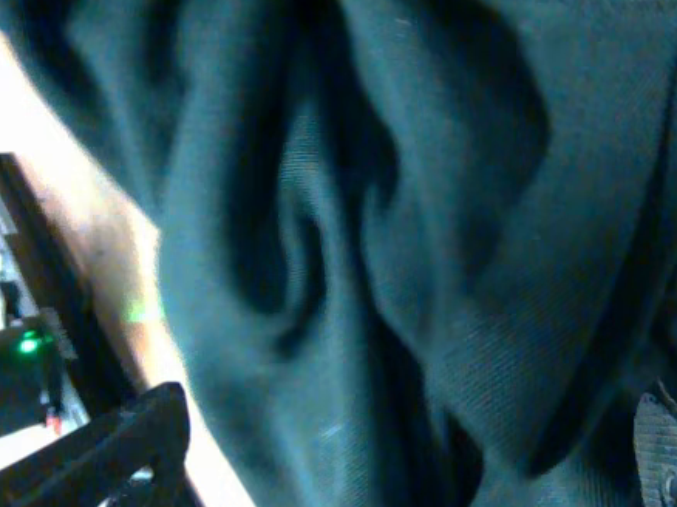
### lateral delta fingertips to the garment located at (408, 235)
I need it in cm.
left by 0.1cm

### what's the forward distance to the garment located at (408, 235) from the fingertips along the approach axis
[A] 2.0cm
[B] 1.2cm
[C] 3.3cm
[C]

